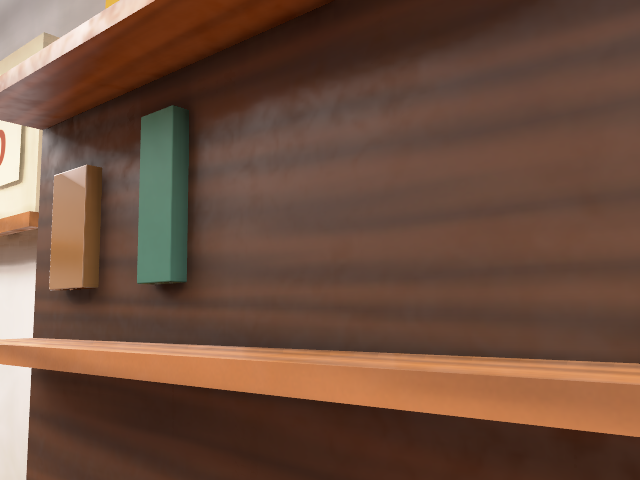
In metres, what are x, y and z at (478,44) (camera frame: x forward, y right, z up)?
(0.485, 0.134, 0.165)

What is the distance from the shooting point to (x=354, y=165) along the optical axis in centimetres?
55.7

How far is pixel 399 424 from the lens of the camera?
19.74 inches

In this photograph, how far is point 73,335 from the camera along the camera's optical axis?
2.852 feet

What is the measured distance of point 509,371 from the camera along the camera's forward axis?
1.149 feet

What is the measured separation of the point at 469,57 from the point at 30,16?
245.5cm

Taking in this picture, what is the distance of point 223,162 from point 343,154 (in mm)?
179

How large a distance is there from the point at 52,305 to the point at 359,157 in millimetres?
619

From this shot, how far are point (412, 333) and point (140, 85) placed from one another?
541 mm

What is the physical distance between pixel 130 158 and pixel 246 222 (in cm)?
26.4

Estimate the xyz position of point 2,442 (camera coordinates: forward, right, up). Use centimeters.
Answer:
(222.2, -122.6, -78.2)

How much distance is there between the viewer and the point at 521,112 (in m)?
0.456

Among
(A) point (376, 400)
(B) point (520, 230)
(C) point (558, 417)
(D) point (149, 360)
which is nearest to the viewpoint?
(C) point (558, 417)

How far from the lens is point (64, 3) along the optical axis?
7.246ft

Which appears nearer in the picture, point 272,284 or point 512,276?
point 512,276

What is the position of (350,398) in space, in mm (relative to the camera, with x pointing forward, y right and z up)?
(391, 21, -108)

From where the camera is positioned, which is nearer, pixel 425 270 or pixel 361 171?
pixel 425 270

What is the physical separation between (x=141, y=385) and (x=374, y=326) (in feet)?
1.230

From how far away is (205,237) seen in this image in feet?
2.268

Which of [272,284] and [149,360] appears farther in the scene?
[272,284]

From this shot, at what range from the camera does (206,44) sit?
686mm

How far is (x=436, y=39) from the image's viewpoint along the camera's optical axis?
1.677 ft

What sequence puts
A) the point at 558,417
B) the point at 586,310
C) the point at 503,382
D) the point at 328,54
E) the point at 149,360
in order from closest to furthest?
the point at 558,417 → the point at 503,382 → the point at 586,310 → the point at 149,360 → the point at 328,54
